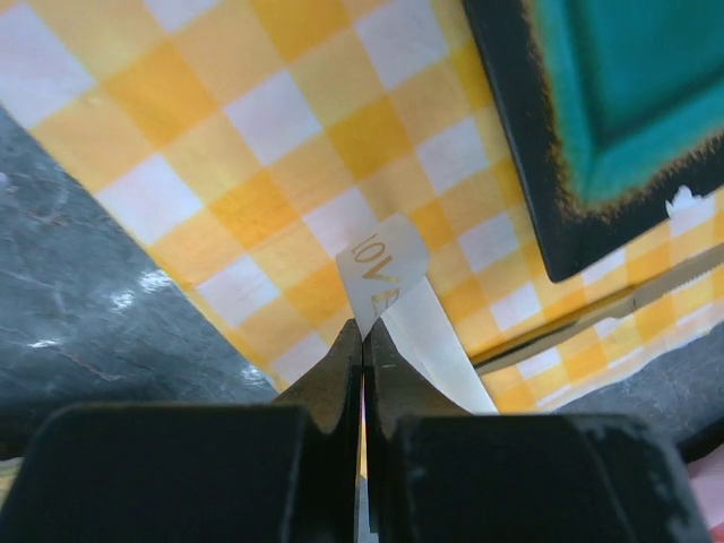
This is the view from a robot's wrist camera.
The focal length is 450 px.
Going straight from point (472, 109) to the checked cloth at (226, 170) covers 9.7 centimetres.
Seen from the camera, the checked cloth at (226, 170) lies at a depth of 16.2 centimetres.
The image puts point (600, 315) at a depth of 26.0 centimetres.
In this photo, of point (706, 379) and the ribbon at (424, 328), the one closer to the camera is the ribbon at (424, 328).
